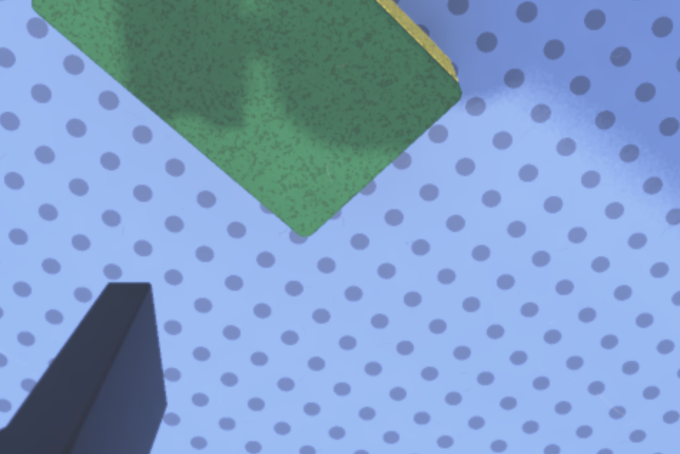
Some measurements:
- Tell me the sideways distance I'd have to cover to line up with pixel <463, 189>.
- Right by 0.019 metres
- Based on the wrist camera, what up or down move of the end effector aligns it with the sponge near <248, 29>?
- Up by 0.025 metres
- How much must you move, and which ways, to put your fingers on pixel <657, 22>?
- Right by 0.073 metres; up by 0.020 metres; forward by 0.125 metres
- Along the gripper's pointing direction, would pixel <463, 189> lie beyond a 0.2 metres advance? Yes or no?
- No
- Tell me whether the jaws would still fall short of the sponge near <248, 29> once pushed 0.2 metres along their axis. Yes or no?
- No
